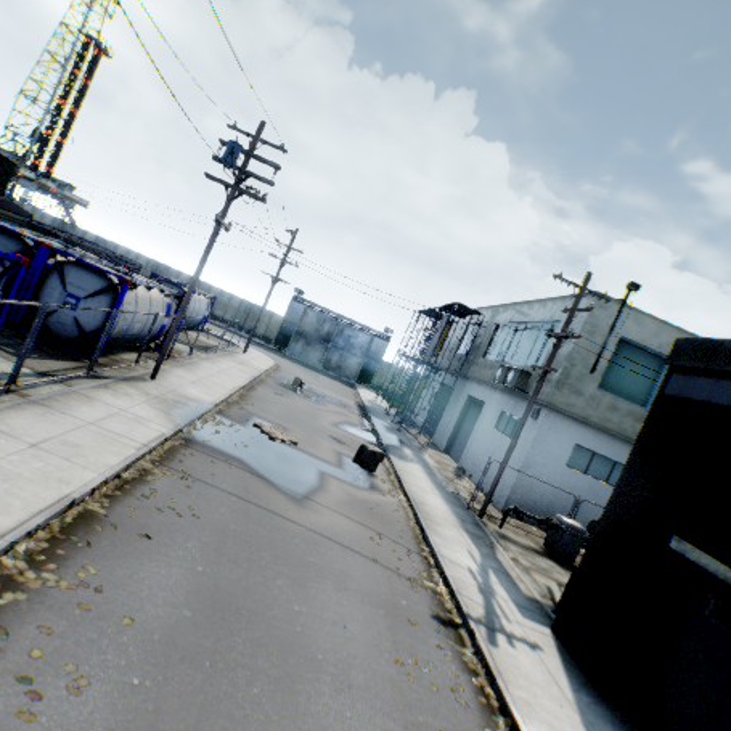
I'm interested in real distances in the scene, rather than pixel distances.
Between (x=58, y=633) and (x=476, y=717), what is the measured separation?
19.7 ft

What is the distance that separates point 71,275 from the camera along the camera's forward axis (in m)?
16.4

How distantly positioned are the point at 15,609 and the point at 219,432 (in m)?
10.3

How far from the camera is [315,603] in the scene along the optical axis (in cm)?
899

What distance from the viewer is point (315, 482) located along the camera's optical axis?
15.6 metres

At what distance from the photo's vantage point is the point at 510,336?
2984cm

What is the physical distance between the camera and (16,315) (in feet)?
53.9

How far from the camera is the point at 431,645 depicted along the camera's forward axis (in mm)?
9476

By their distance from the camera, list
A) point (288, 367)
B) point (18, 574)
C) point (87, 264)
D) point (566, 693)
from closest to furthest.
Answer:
point (18, 574) < point (566, 693) < point (87, 264) < point (288, 367)

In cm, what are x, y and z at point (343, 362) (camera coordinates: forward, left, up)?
(5603, 261, 42)

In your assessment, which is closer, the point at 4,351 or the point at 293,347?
the point at 4,351

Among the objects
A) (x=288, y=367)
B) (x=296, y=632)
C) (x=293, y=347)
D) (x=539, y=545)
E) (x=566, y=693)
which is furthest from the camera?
(x=293, y=347)

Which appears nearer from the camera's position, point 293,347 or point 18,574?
point 18,574

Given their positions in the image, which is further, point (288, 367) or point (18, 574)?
point (288, 367)

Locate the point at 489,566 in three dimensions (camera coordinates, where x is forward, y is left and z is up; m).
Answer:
(14.68, -3.34, -5.48)

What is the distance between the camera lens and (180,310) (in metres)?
17.7

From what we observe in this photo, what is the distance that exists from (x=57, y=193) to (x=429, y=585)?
69.2m

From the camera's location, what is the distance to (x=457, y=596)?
38.1 feet

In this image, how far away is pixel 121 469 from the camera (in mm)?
10110

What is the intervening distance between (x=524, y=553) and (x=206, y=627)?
521 inches

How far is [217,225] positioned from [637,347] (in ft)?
57.6

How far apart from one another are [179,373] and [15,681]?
54.9 ft

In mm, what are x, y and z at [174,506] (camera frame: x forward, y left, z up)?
(9958, 3761, -2752)
